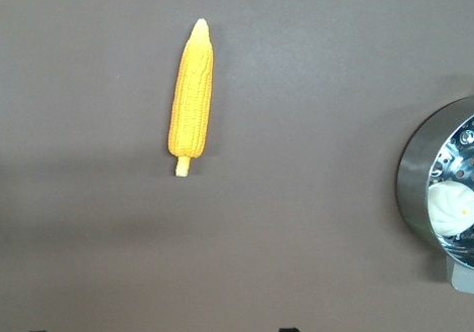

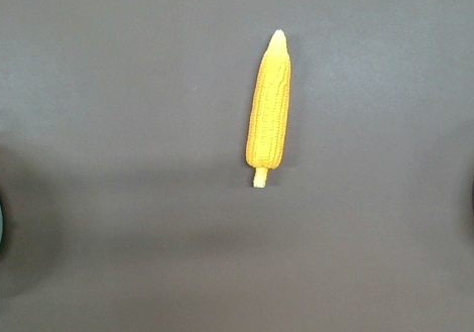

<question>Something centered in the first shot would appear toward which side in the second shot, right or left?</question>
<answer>Right</answer>
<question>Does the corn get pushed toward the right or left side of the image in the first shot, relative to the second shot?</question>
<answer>Left</answer>
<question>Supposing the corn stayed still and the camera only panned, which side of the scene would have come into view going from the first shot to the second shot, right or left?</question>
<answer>Left</answer>
